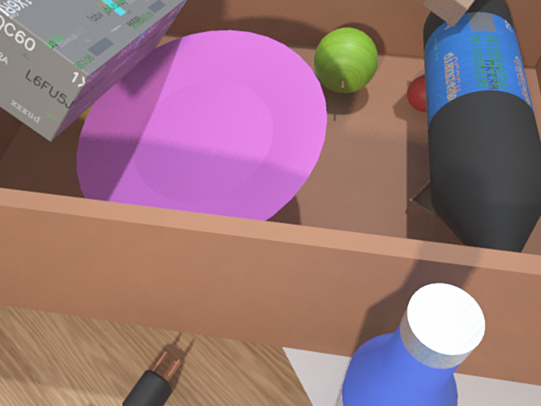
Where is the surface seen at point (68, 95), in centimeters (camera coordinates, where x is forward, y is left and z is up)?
(32.3, 12.4, 6.6)

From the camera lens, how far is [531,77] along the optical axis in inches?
24.67

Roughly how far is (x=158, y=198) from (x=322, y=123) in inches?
5.84

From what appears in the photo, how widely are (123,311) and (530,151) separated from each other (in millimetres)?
342

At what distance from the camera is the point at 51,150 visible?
56.9 centimetres

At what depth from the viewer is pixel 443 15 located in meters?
0.50

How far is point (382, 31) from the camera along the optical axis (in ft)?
2.07

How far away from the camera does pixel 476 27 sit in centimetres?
49.1

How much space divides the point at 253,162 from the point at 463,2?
0.785 feet

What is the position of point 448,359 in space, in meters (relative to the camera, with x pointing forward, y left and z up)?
(0.209, -0.070, -0.062)

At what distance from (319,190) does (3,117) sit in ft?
1.12

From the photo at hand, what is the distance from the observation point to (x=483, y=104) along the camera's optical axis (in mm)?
426

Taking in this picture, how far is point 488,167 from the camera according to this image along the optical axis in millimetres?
389

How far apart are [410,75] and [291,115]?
9.80 inches

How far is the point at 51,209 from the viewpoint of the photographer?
1.049 ft

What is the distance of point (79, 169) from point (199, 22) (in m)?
0.29

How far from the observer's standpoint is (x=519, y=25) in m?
0.60

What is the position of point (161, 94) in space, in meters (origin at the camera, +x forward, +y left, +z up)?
(0.493, 0.102, 0.101)
